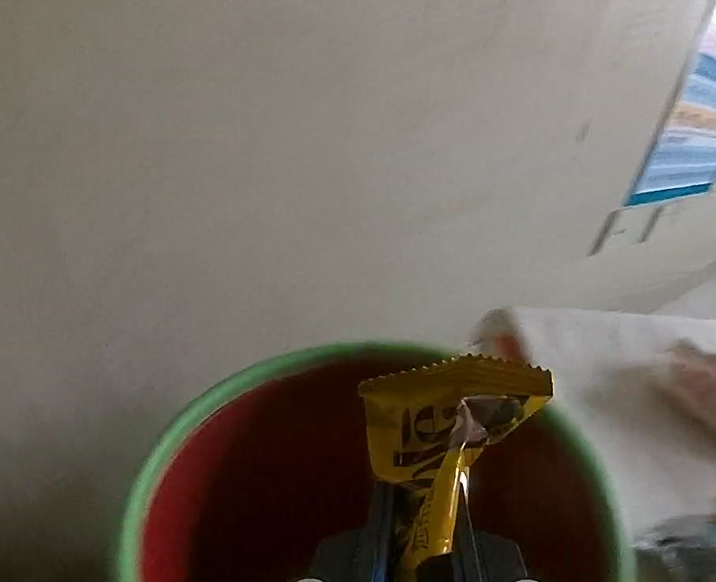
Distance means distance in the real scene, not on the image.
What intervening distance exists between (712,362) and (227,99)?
392 mm

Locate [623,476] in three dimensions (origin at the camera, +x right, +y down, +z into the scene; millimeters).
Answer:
(163, 110, 251)

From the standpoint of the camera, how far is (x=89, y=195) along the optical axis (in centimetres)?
27.0

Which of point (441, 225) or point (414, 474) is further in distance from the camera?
point (441, 225)

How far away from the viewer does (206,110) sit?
0.281m

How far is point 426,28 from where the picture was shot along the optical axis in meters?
0.319

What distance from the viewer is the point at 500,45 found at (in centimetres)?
36.0

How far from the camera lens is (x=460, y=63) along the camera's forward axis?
1.166 feet

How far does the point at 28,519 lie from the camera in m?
0.379

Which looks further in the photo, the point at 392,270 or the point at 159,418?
the point at 392,270

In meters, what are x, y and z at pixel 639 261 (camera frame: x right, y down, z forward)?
(0.554, -0.078, 0.855)

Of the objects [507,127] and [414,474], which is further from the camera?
[507,127]

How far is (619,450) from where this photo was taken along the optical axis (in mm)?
266

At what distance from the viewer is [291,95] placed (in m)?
0.307

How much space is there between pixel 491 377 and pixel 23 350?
1.092 ft

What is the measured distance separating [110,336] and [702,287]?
1572mm

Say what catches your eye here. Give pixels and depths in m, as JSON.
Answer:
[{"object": "yellow snack wrapper", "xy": [458, 408], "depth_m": 0.122}]

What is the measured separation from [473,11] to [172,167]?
24.5 centimetres
